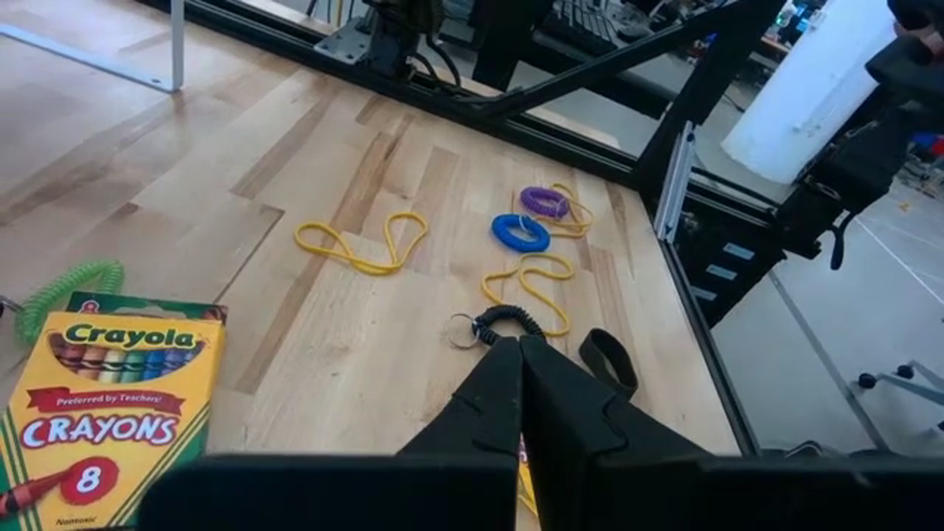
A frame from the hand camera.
So in this frame, is the gripper off to the right or the left of the green coil at pixel (x=106, y=270)? Format: JSON
Answer:
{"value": "right"}
Seen in this image, does the yellow-and-green crayon box at pixel (x=106, y=412) lie right or left of the gripper? Format: JSON
Answer:
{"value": "left"}
Would a 20 centimeters advance along the gripper axis leave the fingertips short of the level of the green coil at pixel (x=106, y=270)? Format: JSON
Answer:
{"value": false}
